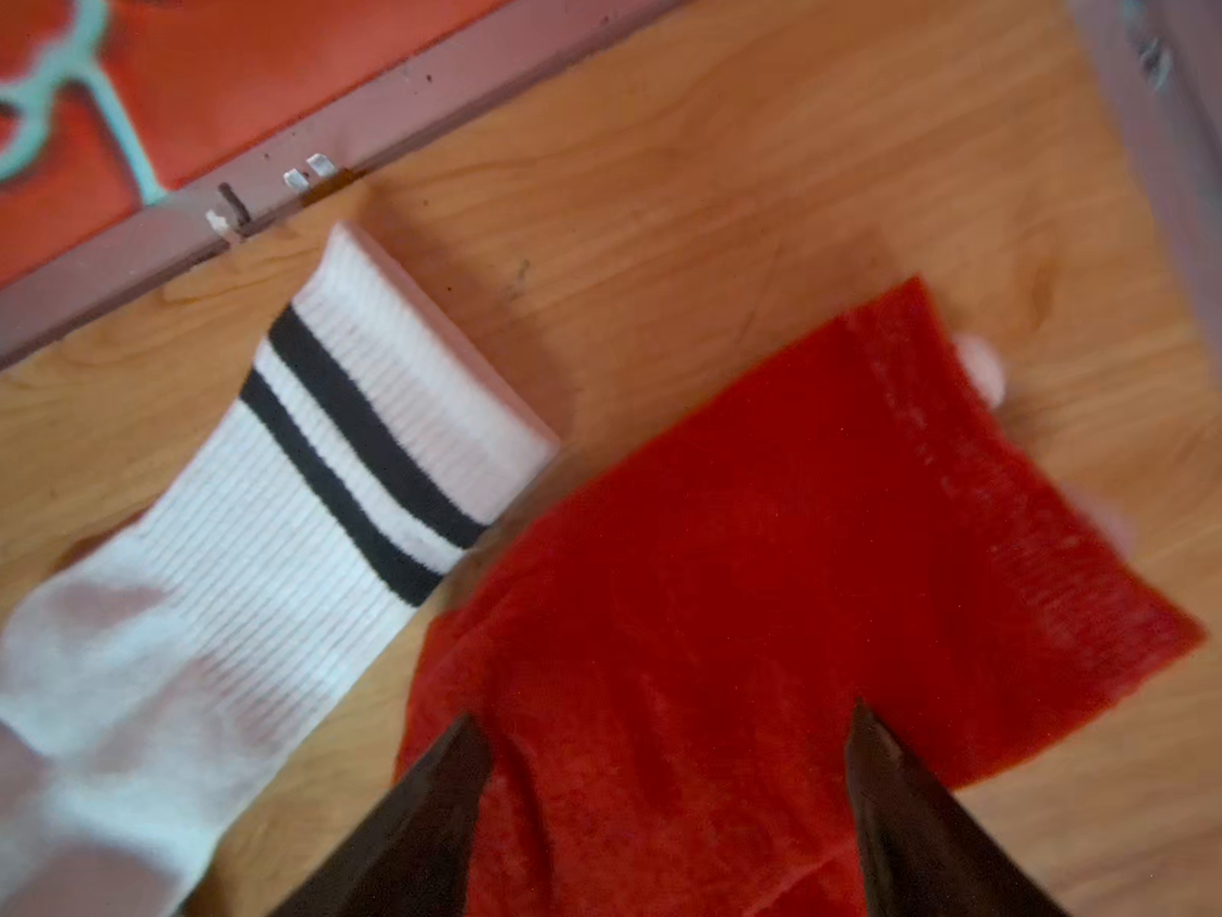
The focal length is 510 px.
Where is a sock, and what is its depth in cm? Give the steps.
Position in the image: (166, 666)
Opposite edges: (114, 538), (325, 714)
Apparent size = sqrt((325 - 114)^2 + (714 - 538)^2) = 275 px
Real size: about 7.1 cm
Depth = focal length * real size / apparent size = 510 * 7.1 / 275 = 13.2 cm
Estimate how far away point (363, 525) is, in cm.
12.3
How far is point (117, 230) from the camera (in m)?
0.149
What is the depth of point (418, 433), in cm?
11.8
